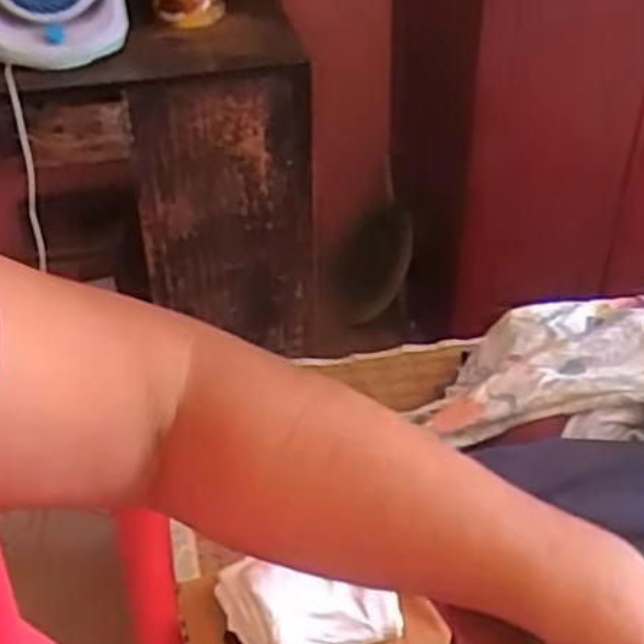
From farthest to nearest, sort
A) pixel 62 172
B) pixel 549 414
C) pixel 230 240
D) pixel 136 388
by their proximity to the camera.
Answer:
pixel 230 240
pixel 62 172
pixel 549 414
pixel 136 388

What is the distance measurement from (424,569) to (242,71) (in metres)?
1.147

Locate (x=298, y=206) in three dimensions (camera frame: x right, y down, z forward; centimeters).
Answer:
(-4.1, -20.3, 153.5)

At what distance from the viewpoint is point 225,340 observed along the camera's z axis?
0.382 metres

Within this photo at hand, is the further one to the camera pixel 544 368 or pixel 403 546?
pixel 544 368

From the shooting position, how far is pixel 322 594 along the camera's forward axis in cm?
90.1

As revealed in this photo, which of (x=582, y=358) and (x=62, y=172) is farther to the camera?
(x=62, y=172)

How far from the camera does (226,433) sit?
1.185 feet

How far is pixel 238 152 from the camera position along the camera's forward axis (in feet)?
4.840

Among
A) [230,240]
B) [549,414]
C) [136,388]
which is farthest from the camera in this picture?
[230,240]

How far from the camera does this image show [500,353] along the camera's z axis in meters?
1.200

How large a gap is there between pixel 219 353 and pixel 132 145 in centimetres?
108.6

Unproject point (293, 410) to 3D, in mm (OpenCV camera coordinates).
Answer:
(-12, 36, 363)

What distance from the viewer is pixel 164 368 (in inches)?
14.04

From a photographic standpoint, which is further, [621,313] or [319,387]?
[621,313]

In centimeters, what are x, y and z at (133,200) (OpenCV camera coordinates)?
(-31.3, -20.2, 145.5)

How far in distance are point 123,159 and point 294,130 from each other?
0.284 metres

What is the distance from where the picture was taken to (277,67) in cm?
138.7

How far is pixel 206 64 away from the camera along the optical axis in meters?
1.409

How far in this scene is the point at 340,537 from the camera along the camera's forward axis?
1.216ft

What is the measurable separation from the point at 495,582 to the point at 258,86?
117.0cm

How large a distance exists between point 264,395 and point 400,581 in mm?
98

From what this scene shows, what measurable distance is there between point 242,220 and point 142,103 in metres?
0.280
